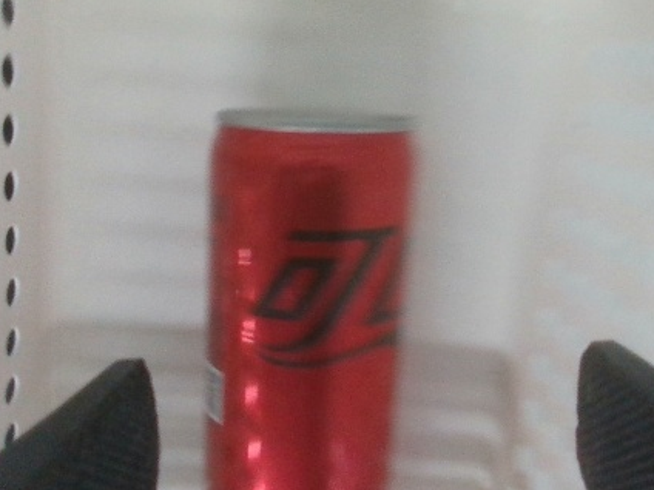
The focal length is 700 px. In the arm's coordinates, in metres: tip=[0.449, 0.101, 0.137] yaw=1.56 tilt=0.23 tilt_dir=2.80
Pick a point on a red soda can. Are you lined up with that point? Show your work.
Red soda can: pixel (307, 319)
Where the gripper would land: (350, 311)
Offset right in the picture ≈ -0.012 m
Offset up in the picture ≈ -0.001 m
Picture right, in the arm's axes = (cos(yaw), sin(yaw)) = (cos(1.56), sin(1.56)) = (0.011, 1.000)
Picture up, in the arm's axes = (-sin(yaw), cos(yaw)) = (-1.000, 0.011)
Move = offset right × picture right + offset up × picture up = -0.012 × (0.011, 1.000) + (-0.001) × (-1.000, 0.011) = (0.001, -0.012) m
Target = tip + move = (0.449, 0.101) + (0.001, -0.012) = (0.450, 0.089) m
Length of the move = √(0.001² + (-0.012)²) = 0.012 m
Lined up (within 0.02 m)? 0.012 < 0.02, so yes
